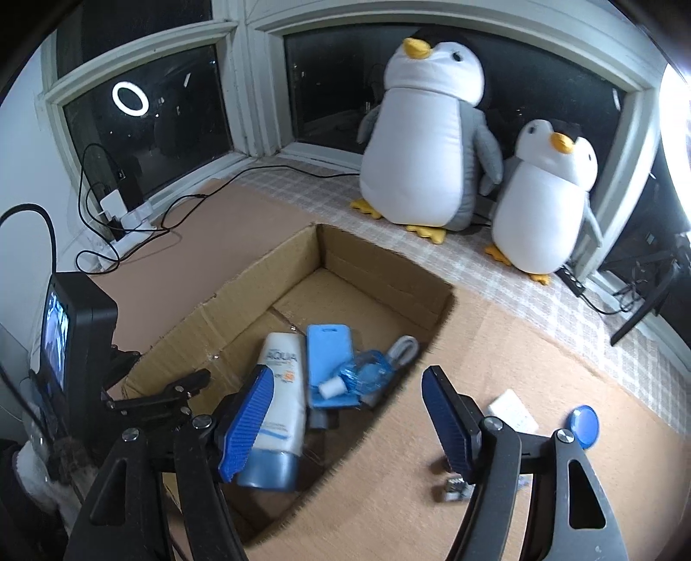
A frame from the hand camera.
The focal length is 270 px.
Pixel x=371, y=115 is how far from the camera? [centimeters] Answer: 32.7 centimetres
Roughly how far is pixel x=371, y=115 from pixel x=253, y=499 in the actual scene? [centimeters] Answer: 47.6 centimetres
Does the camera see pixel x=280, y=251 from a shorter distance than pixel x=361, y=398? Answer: no
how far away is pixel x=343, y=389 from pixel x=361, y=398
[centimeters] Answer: 2.0 centimetres
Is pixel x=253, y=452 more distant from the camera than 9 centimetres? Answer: yes
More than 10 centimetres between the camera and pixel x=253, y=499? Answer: yes
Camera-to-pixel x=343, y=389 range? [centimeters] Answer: 18.8 centimetres
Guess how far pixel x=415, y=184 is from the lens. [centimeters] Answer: 29.9 centimetres
